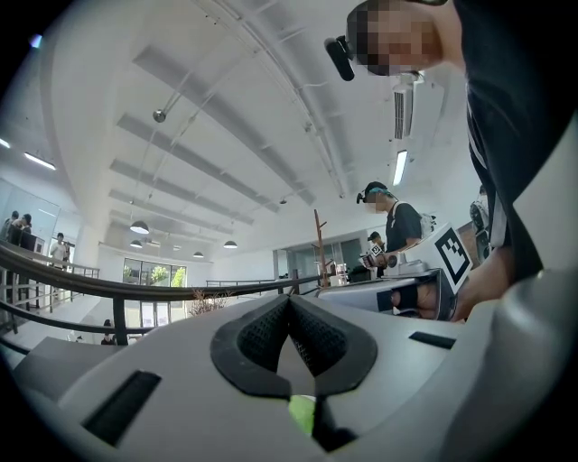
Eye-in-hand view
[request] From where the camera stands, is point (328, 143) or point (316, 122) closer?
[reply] Point (316, 122).
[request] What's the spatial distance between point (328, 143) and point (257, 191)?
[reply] ~2.72 meters.
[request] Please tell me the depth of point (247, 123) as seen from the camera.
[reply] ~2.07 meters.
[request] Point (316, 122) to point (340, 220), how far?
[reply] ~3.14 meters.
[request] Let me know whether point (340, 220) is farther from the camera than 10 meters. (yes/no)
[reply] No.
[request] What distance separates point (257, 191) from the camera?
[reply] ~4.34 meters.
